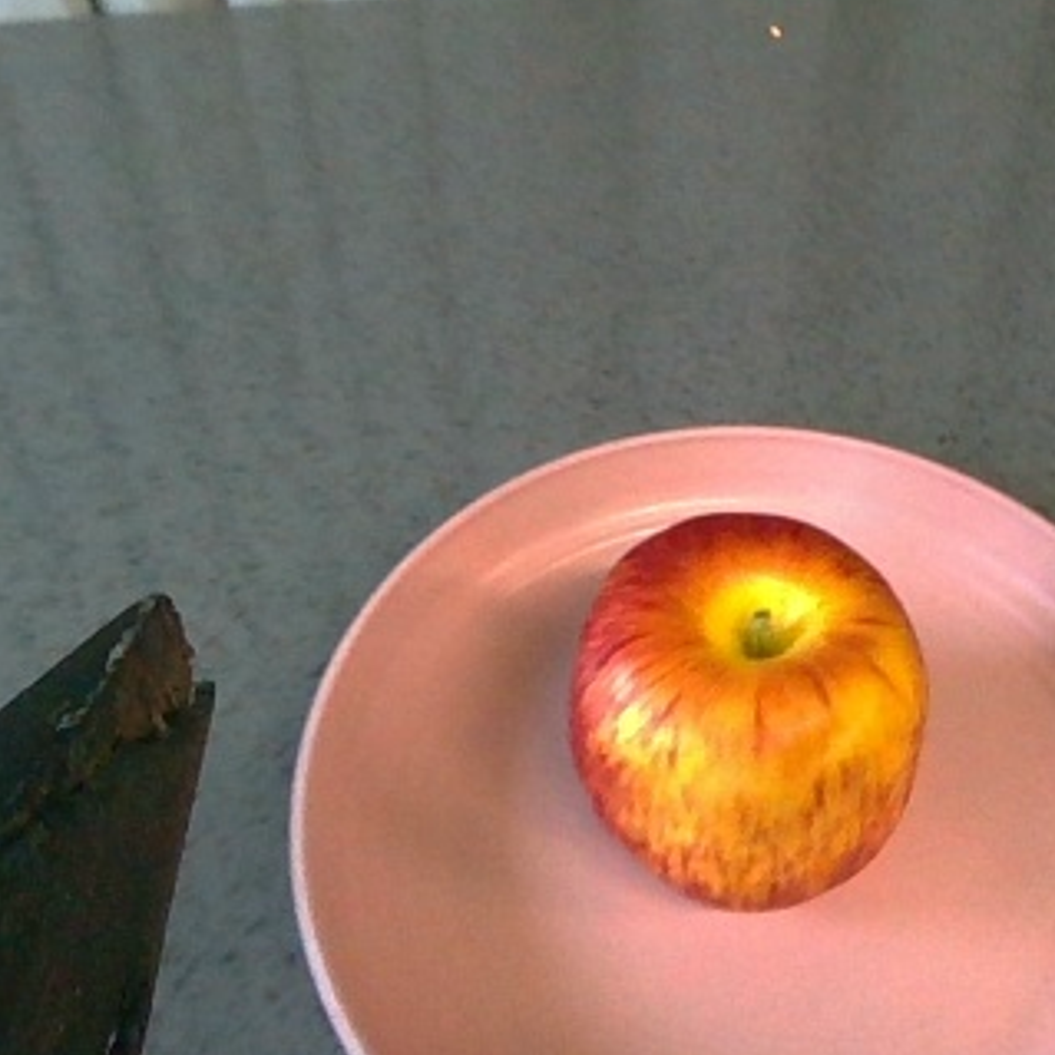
- check: width of the apple @ (749, 682) < 130 mm? Reply YES or NO.
- YES
- Depth estimate for the apple @ (749, 682), please.
- 239 mm
- Report the depth value at the plate @ (1050, 944).
- 263 mm
